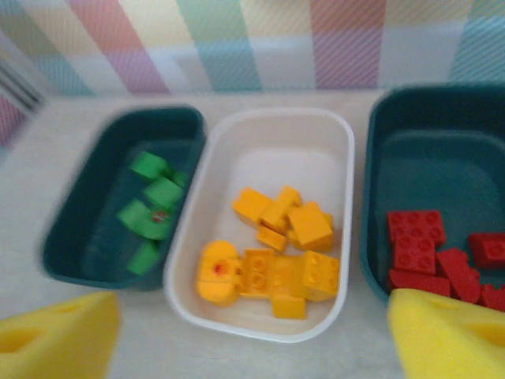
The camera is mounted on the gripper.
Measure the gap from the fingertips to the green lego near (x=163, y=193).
11.4 inches
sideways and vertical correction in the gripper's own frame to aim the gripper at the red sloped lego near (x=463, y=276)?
7.0 inches to the right / 4.2 inches down
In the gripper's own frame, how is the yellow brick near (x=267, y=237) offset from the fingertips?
0.7 inches to the right / 4.7 inches down / 8.2 inches forward
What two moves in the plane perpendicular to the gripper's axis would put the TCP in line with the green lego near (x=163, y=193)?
4.0 inches to the left / 3.6 inches down
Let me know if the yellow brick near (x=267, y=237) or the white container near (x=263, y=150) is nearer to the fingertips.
The yellow brick
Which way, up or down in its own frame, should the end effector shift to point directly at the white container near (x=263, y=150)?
Down
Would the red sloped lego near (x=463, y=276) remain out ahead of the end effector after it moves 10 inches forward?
No
